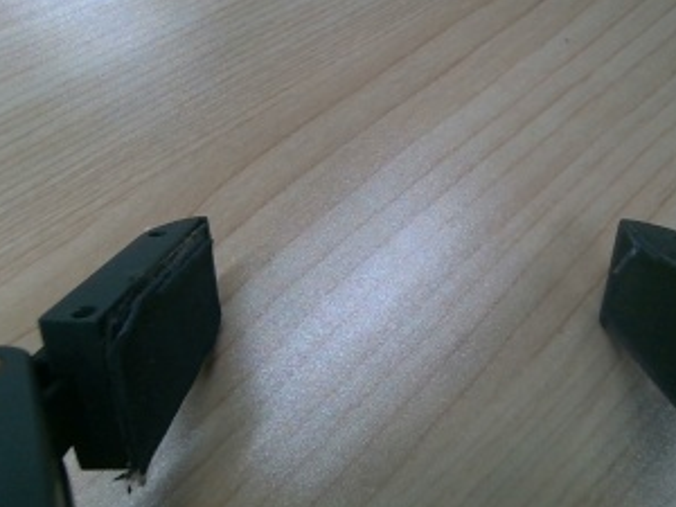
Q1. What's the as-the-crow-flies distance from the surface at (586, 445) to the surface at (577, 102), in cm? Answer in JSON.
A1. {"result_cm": 9}

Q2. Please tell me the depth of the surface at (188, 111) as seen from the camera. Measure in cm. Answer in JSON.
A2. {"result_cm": 13}

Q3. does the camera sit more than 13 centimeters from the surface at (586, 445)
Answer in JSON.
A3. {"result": false}

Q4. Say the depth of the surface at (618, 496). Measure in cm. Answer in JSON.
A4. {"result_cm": 9}

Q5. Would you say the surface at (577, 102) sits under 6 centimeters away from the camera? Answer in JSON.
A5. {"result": false}

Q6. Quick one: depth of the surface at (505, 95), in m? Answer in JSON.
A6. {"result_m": 0.13}

